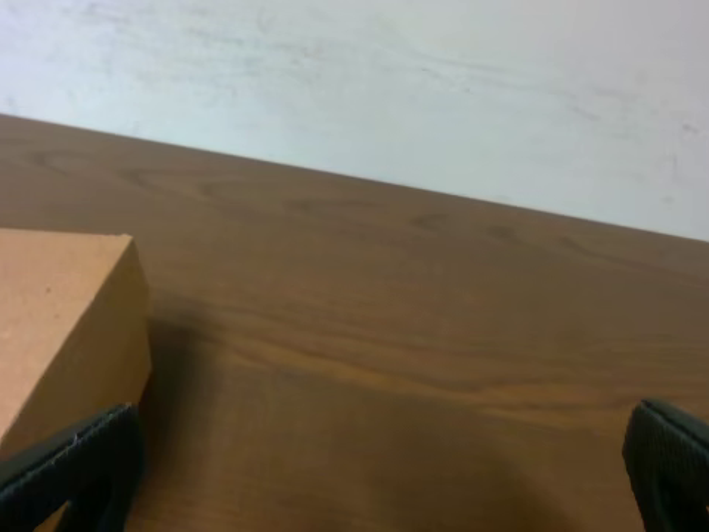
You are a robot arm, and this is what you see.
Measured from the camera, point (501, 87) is 0.525 metres away.
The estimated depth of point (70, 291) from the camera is 0.211 metres.
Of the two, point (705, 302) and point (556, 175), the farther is point (556, 175).
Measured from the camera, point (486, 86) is 0.527 metres away.
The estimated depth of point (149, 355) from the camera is 0.300 metres.
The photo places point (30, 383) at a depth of 0.167 metres.
